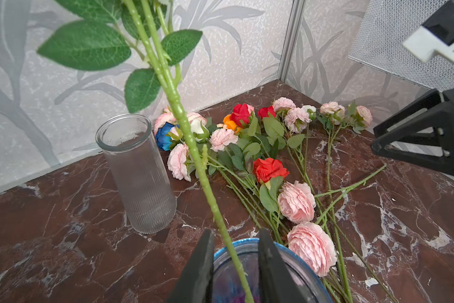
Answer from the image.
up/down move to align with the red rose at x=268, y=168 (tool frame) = 17.0 centimetres down.
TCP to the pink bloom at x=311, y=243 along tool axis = 13.4 centimetres.
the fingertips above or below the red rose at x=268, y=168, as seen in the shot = Below.
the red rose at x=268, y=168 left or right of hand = Right.
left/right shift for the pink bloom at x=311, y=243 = 12.0 centimetres to the right.
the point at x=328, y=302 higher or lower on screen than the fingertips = Lower.
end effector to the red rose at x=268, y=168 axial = 27.4 centimetres.
